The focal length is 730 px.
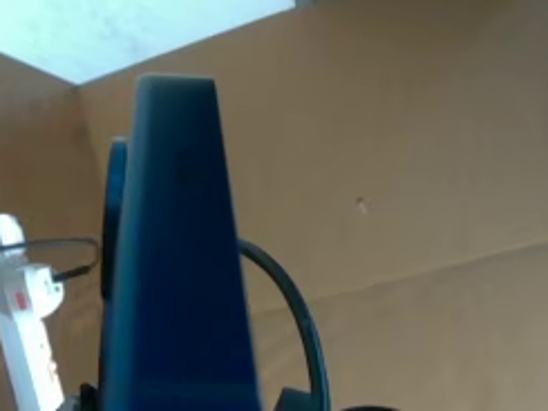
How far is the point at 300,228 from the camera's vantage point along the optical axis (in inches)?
41.26

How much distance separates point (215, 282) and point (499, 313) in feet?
3.26

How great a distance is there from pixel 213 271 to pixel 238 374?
0.01 metres

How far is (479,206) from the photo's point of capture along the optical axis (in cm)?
102.3

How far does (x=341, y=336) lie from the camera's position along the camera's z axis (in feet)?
3.42

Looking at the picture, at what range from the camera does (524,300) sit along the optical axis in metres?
1.02

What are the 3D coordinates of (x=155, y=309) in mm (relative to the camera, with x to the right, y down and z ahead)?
(-13, 11, 79)

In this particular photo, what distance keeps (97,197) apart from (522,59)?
2.011 ft

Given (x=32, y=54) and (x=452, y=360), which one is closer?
(x=32, y=54)

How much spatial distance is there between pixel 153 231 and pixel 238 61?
99.5 cm

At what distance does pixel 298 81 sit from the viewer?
1.05m

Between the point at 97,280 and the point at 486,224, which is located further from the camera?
the point at 486,224

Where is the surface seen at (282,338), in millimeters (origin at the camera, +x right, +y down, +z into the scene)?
(8, 186, 1039)

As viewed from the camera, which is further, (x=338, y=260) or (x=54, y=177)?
(x=338, y=260)

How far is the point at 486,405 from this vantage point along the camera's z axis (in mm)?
1024

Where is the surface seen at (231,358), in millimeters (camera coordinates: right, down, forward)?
(-5, 16, 76)

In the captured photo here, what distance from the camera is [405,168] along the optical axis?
3.388 feet

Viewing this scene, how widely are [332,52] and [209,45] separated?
17.7cm

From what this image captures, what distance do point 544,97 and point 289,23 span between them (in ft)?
1.14

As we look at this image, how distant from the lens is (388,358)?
1.04 meters

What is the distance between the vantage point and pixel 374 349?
3.408 ft
